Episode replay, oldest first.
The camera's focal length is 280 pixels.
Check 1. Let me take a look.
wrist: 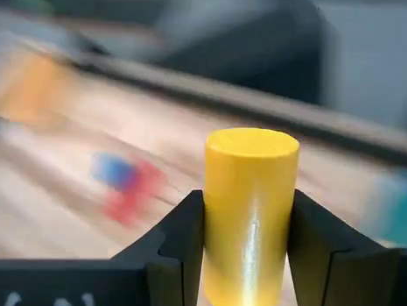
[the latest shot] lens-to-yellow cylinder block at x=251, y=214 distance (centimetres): 8.3
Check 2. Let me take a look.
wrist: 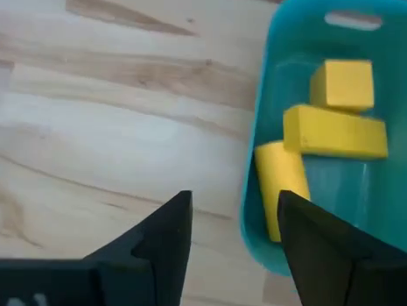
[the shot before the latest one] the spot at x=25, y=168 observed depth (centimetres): 49.5
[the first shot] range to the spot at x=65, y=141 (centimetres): 49.5
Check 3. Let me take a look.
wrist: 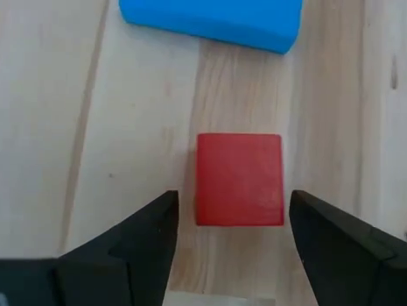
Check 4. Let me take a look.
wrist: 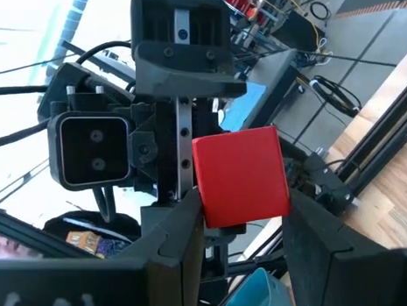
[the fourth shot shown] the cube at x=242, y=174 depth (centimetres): 9.6
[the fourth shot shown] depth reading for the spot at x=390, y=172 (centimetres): 45.9
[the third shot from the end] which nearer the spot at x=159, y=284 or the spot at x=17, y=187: spot at x=159, y=284
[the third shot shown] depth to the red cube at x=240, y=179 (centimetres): 9.4
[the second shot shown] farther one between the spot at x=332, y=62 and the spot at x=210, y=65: spot at x=210, y=65
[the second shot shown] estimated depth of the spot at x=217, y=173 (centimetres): 20.5
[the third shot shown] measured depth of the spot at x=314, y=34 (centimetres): 13.4
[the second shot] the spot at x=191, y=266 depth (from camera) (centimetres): 19.7
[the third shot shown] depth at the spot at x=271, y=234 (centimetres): 11.9
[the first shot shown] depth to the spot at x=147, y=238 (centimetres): 6.8
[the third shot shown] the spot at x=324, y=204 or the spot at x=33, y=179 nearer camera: spot at x=324, y=204
